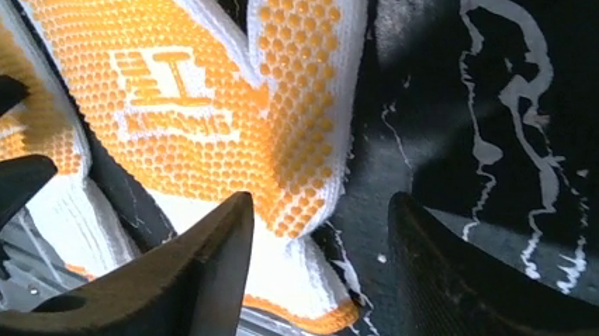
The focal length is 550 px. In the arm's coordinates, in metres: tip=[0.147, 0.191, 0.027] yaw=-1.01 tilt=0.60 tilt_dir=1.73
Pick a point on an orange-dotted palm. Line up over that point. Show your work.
Orange-dotted palm: at (208, 110)
Where the gripper would land: (327, 196)
Gap right in the picture ≈ -0.045 m
Gap up in the picture ≈ 0.009 m
Picture right, in the arm's axes = (cos(yaw), sin(yaw)) = (cos(-1.01), sin(-1.01)) = (0.532, -0.847)
Picture up, in the arm's axes = (-sin(yaw), cos(yaw)) = (0.847, 0.532)
Move = gap right · picture right + gap up · picture up = -0.045 · (0.532, -0.847) + 0.009 · (0.847, 0.532) = (-0.016, 0.043) m
Goal = tip + move = (0.147, 0.191) + (-0.016, 0.043) = (0.131, 0.234) m
Distance to move = √((-0.016)² + 0.043²) = 0.046 m
Lined up to begin with (within 0.02 m)? 0.046 ≥ 0.02, so no
